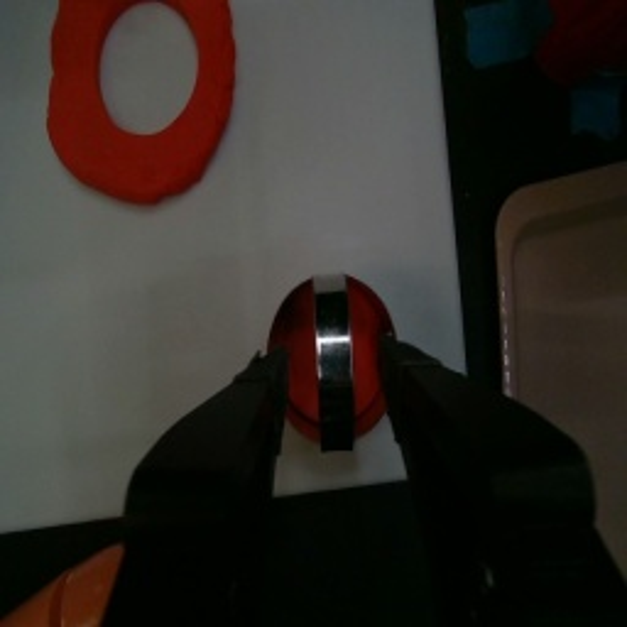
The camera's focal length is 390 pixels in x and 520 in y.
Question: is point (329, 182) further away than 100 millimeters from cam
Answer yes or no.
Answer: yes

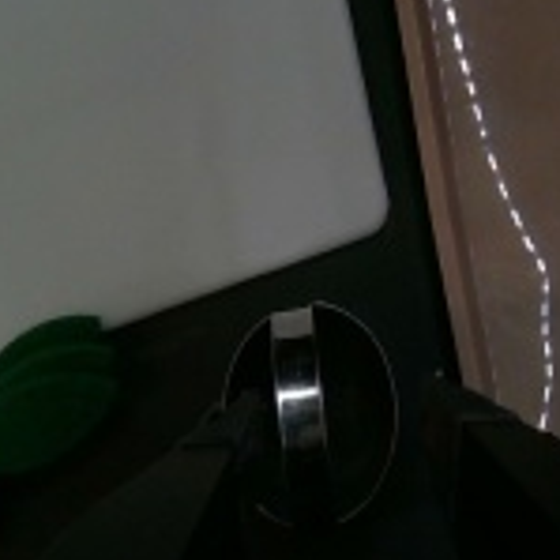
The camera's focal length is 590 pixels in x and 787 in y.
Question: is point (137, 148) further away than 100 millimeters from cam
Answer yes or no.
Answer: yes

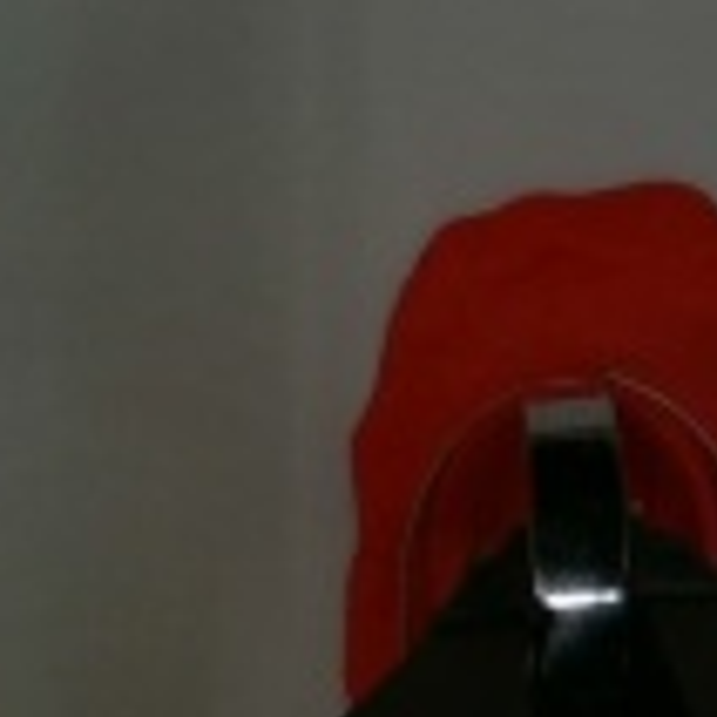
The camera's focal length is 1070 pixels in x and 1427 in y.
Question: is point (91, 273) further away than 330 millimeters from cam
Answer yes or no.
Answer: no

